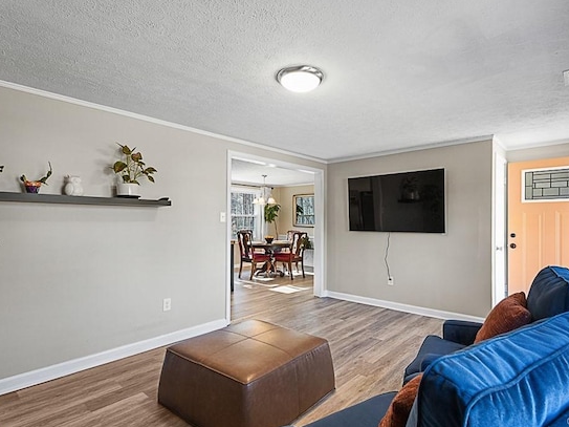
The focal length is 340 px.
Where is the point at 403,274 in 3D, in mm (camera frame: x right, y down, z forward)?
(1673, 849, 4663)

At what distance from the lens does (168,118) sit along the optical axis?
3.37m

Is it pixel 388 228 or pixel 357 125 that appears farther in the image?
pixel 388 228

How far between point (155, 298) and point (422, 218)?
3.38 m

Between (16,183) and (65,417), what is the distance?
1.69 metres

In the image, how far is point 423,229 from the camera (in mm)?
4443

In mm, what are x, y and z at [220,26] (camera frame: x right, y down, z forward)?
(-332, -975, 1772)

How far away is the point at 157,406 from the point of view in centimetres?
232

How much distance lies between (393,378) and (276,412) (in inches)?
44.3

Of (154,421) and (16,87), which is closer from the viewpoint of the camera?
(154,421)

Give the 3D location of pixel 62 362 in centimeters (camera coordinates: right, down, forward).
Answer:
(-178, 120, 281)

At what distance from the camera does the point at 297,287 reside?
20.7ft

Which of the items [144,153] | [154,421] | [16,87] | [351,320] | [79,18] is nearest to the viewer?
[79,18]

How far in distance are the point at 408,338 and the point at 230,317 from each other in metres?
2.08

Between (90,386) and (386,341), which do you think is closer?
(90,386)

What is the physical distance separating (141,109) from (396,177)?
328 cm

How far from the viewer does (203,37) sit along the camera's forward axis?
1.88m

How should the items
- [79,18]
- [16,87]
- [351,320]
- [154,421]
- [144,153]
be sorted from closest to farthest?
[79,18] → [154,421] → [16,87] → [144,153] → [351,320]

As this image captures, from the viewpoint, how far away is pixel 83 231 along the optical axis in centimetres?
294

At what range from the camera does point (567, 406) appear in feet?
2.22

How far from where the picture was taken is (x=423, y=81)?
238 cm

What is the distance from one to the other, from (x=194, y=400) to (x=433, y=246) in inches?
138

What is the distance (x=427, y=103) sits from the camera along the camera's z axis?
284 centimetres
